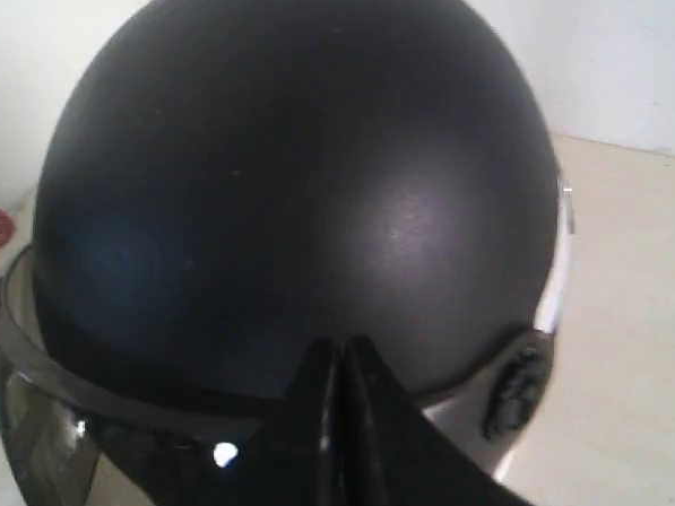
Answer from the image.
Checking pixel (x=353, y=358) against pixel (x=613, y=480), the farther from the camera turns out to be pixel (x=613, y=480).
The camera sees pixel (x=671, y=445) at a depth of 17.8 inches.
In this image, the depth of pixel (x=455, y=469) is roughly 2.8 inches.
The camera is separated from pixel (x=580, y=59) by 23.1 inches.
